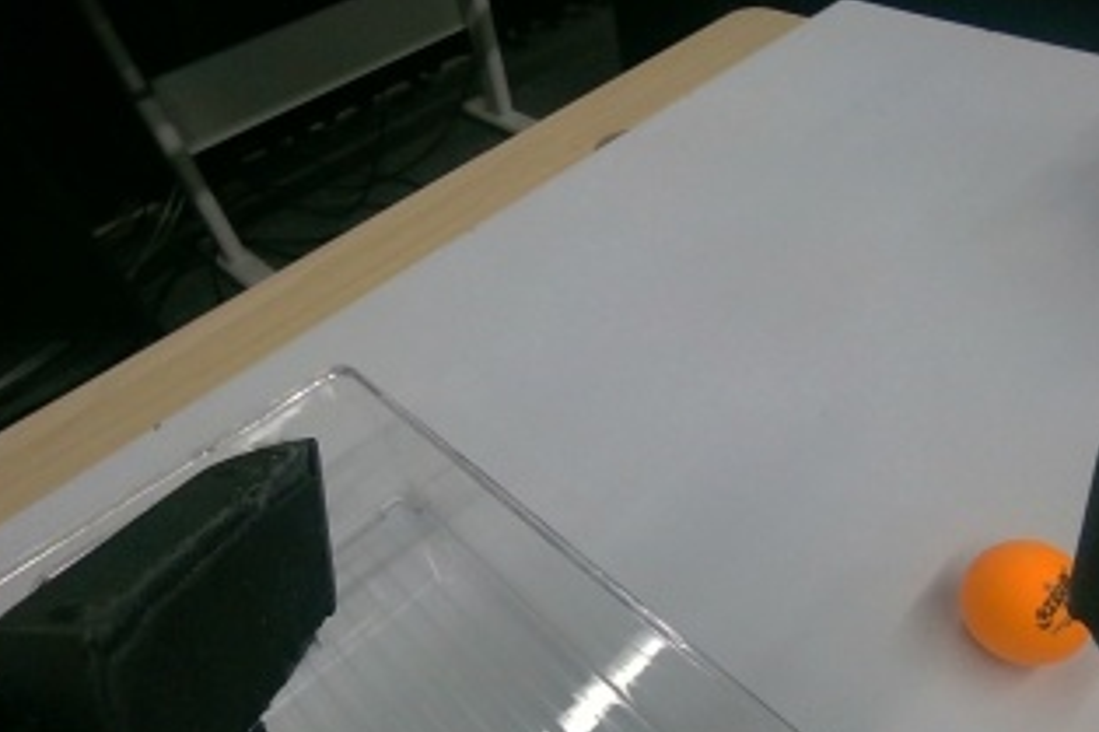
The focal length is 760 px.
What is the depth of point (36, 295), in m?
1.231
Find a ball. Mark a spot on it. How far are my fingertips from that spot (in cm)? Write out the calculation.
Where the fingertips would meet: pixel (698, 467), depth ≈ 11.4 cm
Ball: pixel (1027, 604), depth ≈ 23.4 cm
Forward = object depth − fingertip depth = 23.4 − 11.4 = 12.0 cm
Right of the fingertips ≈ 11.2 cm
Down from the fingertips ≈ 5.0 cm
Straight-line distance = √(forward² + right² + down²) = √(12.0² + 11.2² + 5.0²) = 17.2 cm
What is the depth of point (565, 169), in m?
0.501
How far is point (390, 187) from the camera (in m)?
1.880
